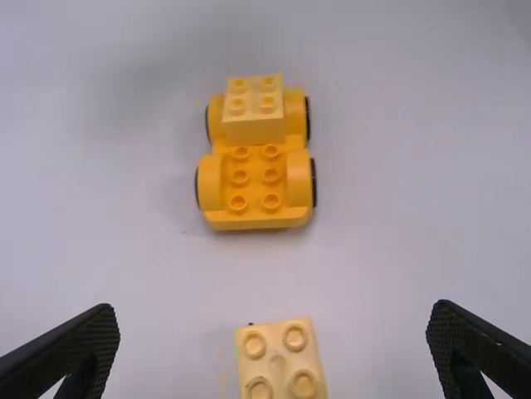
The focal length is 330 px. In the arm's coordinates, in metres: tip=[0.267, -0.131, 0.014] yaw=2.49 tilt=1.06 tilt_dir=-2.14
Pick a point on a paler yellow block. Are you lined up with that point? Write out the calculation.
Paler yellow block: pixel (279, 363)
Going straight down, the gripper lands at: (287, 343)
Offset right in the image ≈ -0.003 m
Offset up in the image ≈ -0.007 m
Image right, in the arm's axes = (cos(yaw), sin(yaw)) = (cos(2.49), sin(2.49)) = (-0.795, 0.606)
Image up, in the arm's axes = (-sin(yaw), cos(yaw)) = (-0.606, -0.795)
Move = offset right × image right + offset up × image up = -0.003 × (-0.795, 0.606) + (-0.007) × (-0.606, -0.795) = (0.007, 0.004) m
Goal = tip + move = (0.267, -0.131) + (0.007, 0.004) = (0.274, -0.127) m
Distance to move = √(0.007² + 0.004²) = 0.008 m
Lined up (within 0.02 m)? 0.008 < 0.02, so yes
